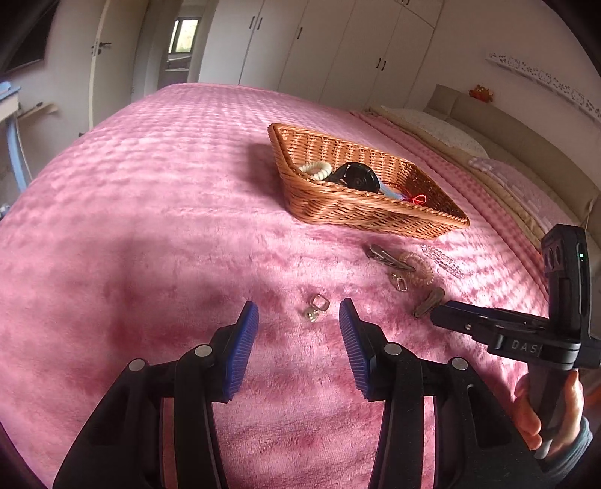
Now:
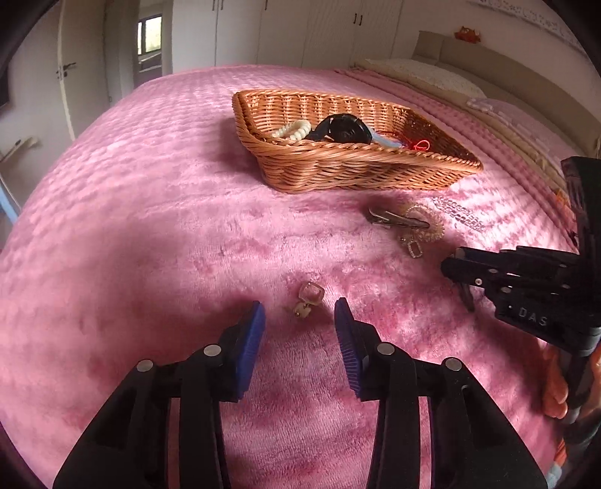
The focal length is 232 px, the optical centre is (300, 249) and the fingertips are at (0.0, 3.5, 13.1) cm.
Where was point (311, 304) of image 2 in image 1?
[319, 311]
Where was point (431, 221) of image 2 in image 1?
[417, 264]
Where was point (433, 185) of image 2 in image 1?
[424, 234]
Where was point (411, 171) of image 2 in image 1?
[407, 220]
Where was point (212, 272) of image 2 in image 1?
[241, 273]
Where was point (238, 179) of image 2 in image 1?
[264, 202]
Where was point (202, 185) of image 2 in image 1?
[233, 199]
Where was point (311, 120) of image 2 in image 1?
[330, 162]
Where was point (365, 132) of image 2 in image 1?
[375, 182]
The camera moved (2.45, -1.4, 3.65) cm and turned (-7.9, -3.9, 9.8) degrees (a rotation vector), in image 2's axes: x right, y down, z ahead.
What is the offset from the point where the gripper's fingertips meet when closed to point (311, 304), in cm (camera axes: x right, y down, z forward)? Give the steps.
Same point in image 1: (319, 311)
Lens distortion: small
Corrected for the turn = (319, 311) rotated by (7.9, 3.9, -9.8) degrees = (342, 273)
Parallax in x = 342 - 311 = 31 px
Pixels from centre = 342 - 300 = 42 px
Depth = (focal length * move right - pixels from centre * move ahead) / parallax = (232 * 2.45 - 42 * 3.65) / 31 = (568.4 - 153.3) / 31 = 415.1 / 31 = 13.4 cm
Right of the camera = (x - centre x) * depth / focal length = (311 - 300) * 13.4 / 232 = 0.6 cm
Down from the camera = (y - centre y) * depth / focal length = (304 - 249) * 13.4 / 232 = 3.2 cm
From the fingertips = (right, down, depth) - fingertips = (0.6, 3.2, 13.4) - (0.0, 3.5, 13.1) = (0.6, -0.3, 0.3) cm
Would closing now pinch that exact spot? yes
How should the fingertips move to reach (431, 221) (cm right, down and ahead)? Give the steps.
Same point in image 1: (417, 264)
Lens distortion: too large to triangulate
Depth: about 20.6 cm
Right of the camera: about 13.2 cm
Down from the camera: about -2.8 cm
From the fingertips = (right, down, depth) - fingertips = (13.2, -2.8, 20.6) - (0.0, 3.5, 13.1) = (13.2, -6.3, 7.5) cm
Would closing now pinch that exact spot? no
